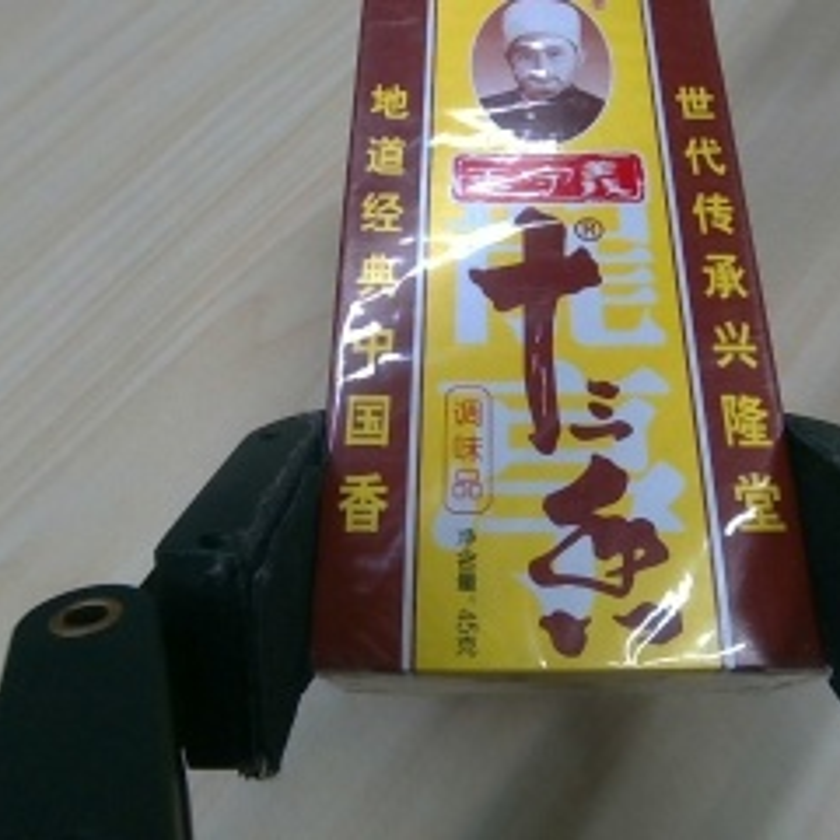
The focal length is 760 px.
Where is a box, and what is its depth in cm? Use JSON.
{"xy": [561, 516], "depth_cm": 7.9}
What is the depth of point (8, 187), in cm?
21.0
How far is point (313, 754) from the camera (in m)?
0.14
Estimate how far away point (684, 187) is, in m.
0.10
